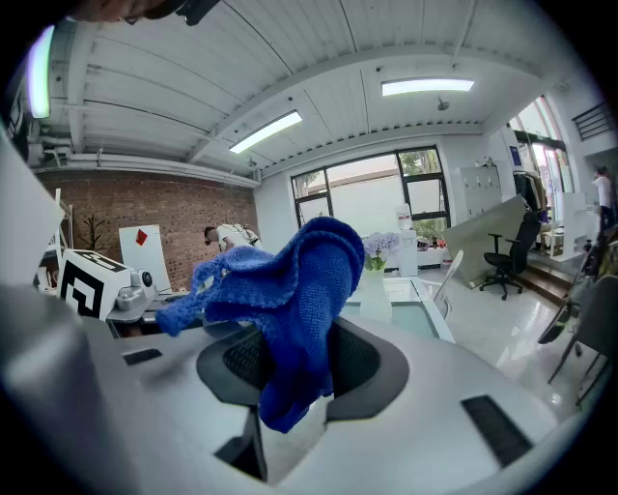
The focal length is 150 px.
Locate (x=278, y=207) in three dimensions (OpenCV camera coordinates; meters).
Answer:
(-0.772, -0.994, 3.747)

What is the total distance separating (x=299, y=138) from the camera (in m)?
2.52

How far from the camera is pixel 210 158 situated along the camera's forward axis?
2.41 metres

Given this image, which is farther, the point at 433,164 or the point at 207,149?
the point at 433,164

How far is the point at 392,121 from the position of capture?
78.82 inches

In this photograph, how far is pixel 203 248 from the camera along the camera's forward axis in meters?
2.64

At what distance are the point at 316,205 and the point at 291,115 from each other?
2.27m

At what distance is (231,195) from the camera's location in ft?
10.86

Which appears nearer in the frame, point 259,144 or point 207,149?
point 207,149

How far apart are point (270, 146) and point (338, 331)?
3.39 metres

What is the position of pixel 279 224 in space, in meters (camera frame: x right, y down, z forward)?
(-0.752, -0.539, 3.818)

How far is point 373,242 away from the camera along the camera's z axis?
0.36 metres

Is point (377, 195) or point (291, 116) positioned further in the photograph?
point (377, 195)

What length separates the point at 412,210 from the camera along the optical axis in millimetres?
2727

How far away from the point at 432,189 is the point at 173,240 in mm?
5258

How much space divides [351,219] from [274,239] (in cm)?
208.6

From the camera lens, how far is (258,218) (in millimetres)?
4035

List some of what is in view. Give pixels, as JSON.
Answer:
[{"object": "cloth", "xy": [290, 299]}]
